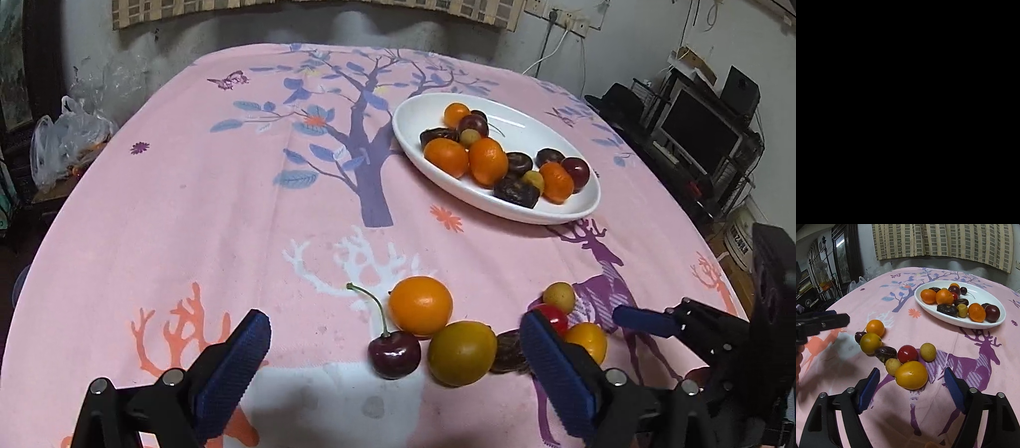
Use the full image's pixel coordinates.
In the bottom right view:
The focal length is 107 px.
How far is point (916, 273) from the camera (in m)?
0.475
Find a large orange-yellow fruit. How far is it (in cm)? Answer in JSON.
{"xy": [911, 375], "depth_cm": 11.9}
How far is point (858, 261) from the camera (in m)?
1.079
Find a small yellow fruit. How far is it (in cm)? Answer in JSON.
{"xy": [893, 364], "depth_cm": 14.1}
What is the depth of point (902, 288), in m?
0.367
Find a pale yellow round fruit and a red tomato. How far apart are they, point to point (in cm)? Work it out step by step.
Pale yellow round fruit: pixel (928, 351), depth ≈ 15.0 cm
Red tomato: pixel (907, 353), depth ≈ 14.7 cm
Gap in the image plane ≈ 2.9 cm
Depth gap = 15.0 − 14.7 = 0.3 cm
Total distance = √(gap in the image plane² + depth gap²) = √(2.9² + 0.3²) = 2.9 cm
